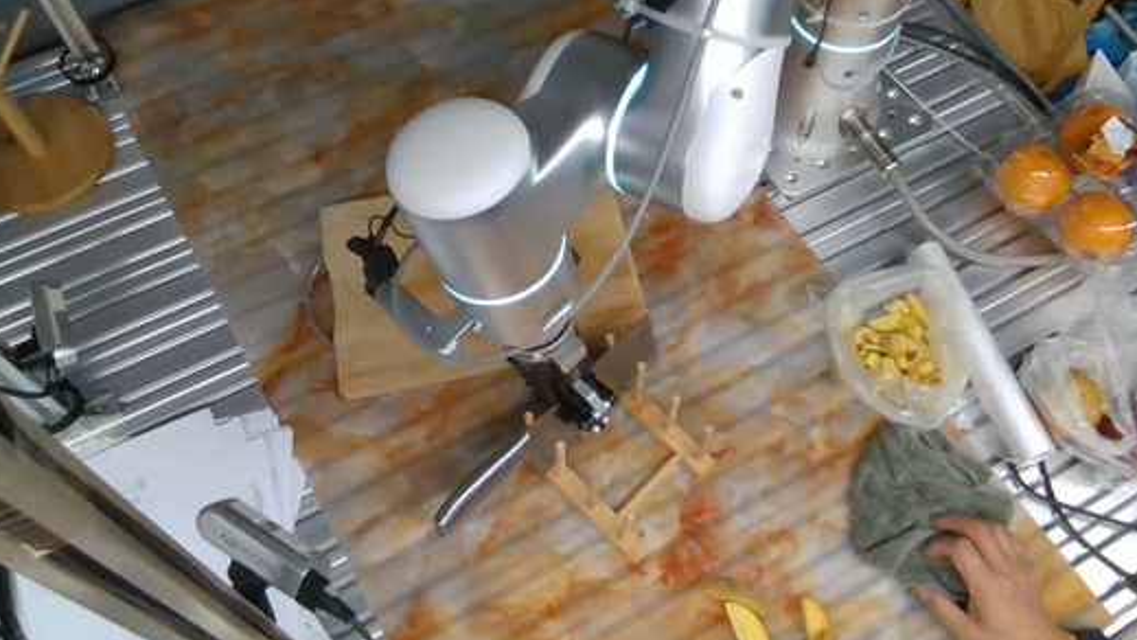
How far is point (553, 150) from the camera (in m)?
0.652
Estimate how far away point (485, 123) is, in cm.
60.9
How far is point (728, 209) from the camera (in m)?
0.681
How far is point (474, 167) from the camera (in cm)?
60.5
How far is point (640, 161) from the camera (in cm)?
67.1
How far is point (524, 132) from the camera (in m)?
0.635
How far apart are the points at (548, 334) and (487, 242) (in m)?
0.141
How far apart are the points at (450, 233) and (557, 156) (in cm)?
8.5
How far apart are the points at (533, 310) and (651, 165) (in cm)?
15.0
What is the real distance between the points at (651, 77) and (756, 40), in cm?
7.2
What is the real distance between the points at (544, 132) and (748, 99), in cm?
13.1
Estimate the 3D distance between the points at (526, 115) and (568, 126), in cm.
2.9
